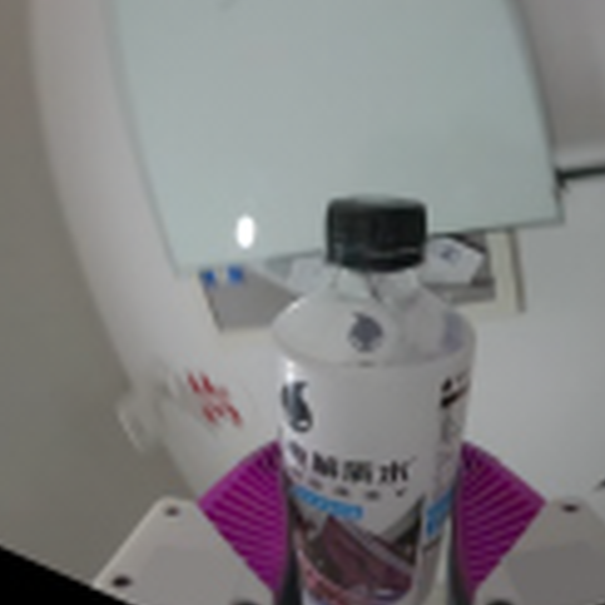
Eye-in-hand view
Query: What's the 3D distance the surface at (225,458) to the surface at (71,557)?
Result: 95.4 centimetres
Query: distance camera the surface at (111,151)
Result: 144.8 centimetres
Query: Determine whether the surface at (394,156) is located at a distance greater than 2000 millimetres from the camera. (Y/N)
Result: N
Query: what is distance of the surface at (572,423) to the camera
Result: 119.3 centimetres
